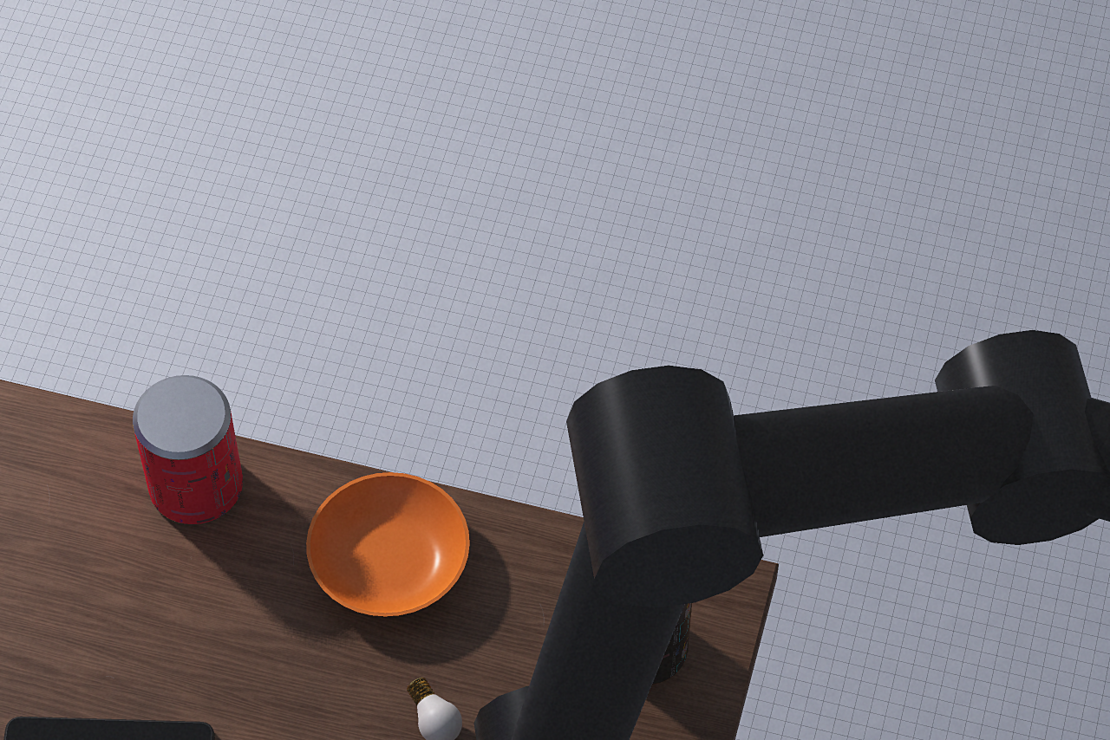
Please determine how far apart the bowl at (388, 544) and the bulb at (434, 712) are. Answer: 0.16 m
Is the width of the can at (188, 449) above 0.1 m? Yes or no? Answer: no
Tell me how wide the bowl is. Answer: 0.12 m
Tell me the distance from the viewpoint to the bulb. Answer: 2.18 m
